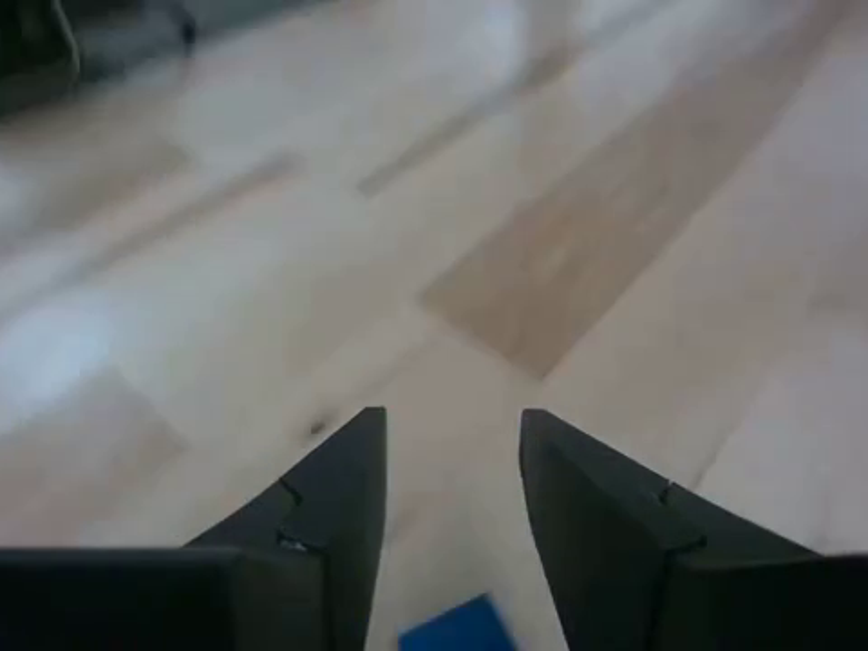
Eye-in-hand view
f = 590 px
Q: Depth to the blue eraser near column 463, row 622, please. Report lengths in inches. Tell me briefly.
A: From the lens, the blue eraser near column 463, row 622 is about 4.7 inches away.
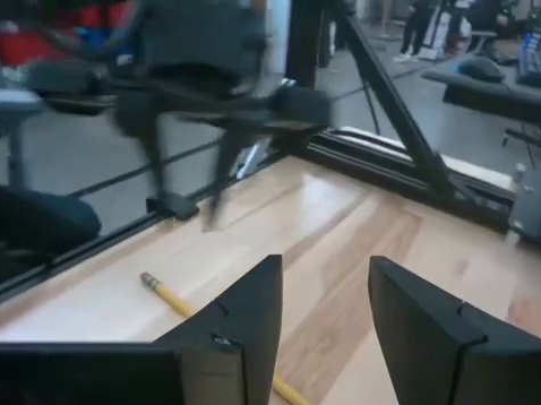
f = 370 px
Q: Depth to the yellow pencil near column 286, row 391, please. Report lengths in inches. Tell me briefly.
A: From the lens, the yellow pencil near column 286, row 391 is about 9.2 inches away.
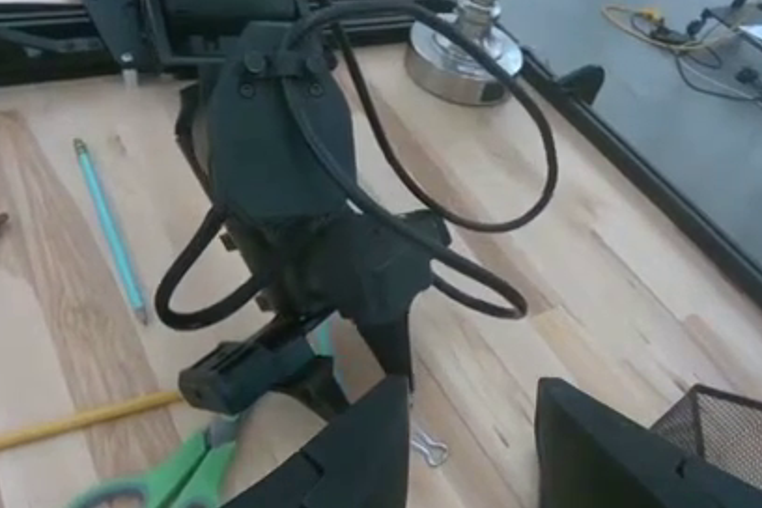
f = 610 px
Q: Depth to the thin teal pen near column 109, row 226, please. Report lengths in inches. Tell me briefly.
A: From the lens, the thin teal pen near column 109, row 226 is about 16.9 inches away.
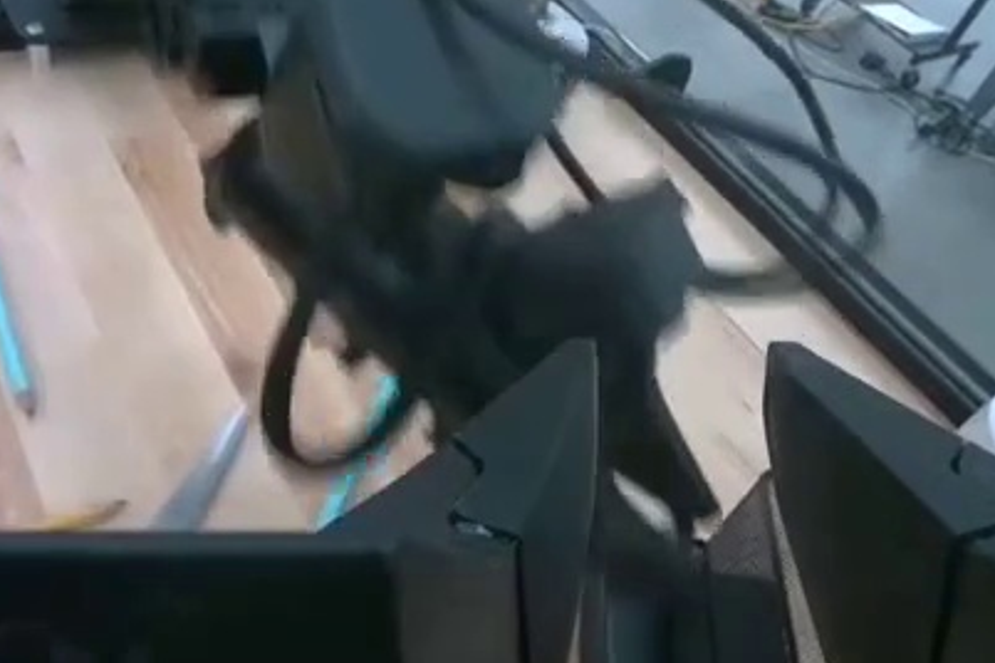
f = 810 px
Q: Depth to the teal pen near column 18, row 379, please. Report lengths in inches. Tell me briefly.
A: From the lens, the teal pen near column 18, row 379 is about 14.1 inches away.
